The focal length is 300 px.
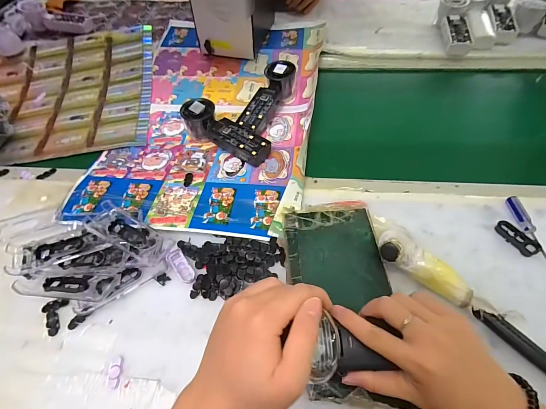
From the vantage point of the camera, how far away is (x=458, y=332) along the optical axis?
24.0 cm

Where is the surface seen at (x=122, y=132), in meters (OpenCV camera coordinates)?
(-0.280, -0.135, 0.557)

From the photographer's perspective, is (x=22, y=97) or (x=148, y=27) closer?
(x=22, y=97)

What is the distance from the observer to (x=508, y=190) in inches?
16.95

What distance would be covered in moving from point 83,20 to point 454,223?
952 mm

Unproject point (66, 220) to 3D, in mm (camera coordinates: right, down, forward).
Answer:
(-282, 21, 410)

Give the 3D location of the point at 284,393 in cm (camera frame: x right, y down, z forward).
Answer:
(0.7, 11.7, 18.6)

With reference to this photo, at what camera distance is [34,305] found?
35.0cm

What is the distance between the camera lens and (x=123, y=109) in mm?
601

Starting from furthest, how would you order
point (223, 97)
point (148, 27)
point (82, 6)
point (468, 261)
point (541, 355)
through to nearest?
1. point (82, 6)
2. point (148, 27)
3. point (223, 97)
4. point (468, 261)
5. point (541, 355)

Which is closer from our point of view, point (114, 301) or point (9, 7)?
point (114, 301)

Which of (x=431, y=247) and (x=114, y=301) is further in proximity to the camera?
(x=431, y=247)

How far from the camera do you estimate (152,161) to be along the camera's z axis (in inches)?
19.94

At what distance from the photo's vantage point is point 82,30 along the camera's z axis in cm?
76.2

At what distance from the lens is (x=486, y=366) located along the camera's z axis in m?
0.229

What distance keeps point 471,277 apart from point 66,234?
510 millimetres

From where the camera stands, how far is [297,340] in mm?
196

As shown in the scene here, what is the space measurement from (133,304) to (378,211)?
337 mm

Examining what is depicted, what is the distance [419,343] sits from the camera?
0.752 ft

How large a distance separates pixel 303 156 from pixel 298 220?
0.124 m

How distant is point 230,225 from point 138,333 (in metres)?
0.165

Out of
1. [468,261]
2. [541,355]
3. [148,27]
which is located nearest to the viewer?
[541,355]

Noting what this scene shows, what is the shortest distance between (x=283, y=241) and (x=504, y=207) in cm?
30.3
